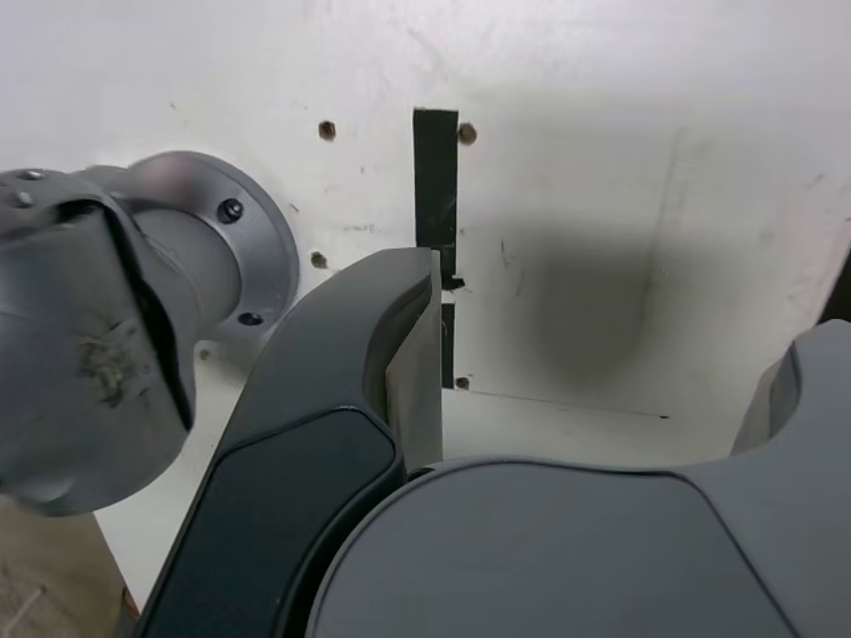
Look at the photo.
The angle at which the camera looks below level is 57 deg.
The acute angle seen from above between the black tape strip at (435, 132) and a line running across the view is 87 deg.
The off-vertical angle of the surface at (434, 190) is 90 deg.
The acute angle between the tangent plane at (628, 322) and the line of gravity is 90 deg.
